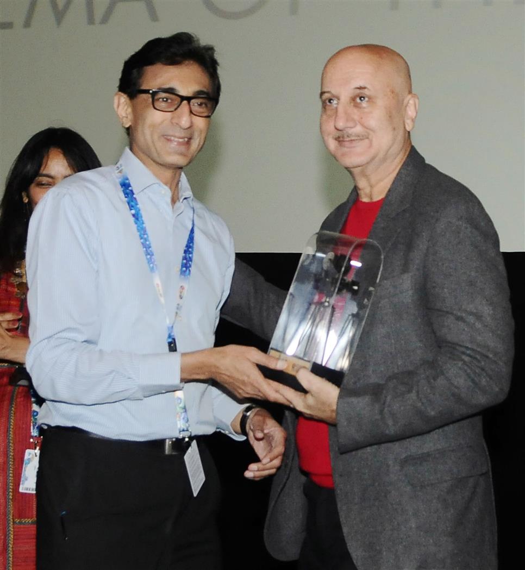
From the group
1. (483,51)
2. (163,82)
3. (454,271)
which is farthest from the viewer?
(483,51)

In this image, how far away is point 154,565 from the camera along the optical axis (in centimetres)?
197

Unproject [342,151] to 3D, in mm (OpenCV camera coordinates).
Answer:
(194, -325, 2061)

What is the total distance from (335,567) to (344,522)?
0.56 feet

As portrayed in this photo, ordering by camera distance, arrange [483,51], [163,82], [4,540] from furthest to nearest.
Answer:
[483,51] → [4,540] → [163,82]

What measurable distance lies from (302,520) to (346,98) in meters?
1.06

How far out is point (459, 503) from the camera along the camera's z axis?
182cm

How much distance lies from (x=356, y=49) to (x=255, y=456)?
89.9 inches

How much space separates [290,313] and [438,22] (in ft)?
6.55

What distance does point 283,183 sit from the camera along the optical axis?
145 inches

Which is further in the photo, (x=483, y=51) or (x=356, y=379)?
(x=483, y=51)

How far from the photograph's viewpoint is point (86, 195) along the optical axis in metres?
1.96

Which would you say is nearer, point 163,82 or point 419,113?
point 163,82

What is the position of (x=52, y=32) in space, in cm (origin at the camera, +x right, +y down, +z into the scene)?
(-99, -119, 396)

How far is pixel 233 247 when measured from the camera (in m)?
2.35

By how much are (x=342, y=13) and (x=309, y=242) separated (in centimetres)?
189

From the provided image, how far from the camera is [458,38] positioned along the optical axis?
3.38 metres

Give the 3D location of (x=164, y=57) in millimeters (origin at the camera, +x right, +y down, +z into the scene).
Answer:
(-247, -574, 2129)

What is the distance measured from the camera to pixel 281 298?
2439 millimetres

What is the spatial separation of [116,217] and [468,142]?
1895mm

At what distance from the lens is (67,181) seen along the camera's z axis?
2004mm

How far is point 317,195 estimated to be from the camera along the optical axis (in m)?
3.63

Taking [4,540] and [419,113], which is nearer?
[4,540]
